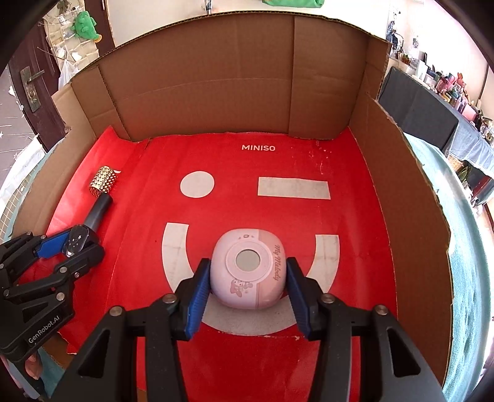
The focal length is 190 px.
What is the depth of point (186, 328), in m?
0.06
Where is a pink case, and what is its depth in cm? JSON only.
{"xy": [258, 288], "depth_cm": 9.3}
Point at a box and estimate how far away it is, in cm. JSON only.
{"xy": [301, 76], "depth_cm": 13.3}
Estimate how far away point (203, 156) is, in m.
0.18
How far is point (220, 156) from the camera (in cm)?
18.4
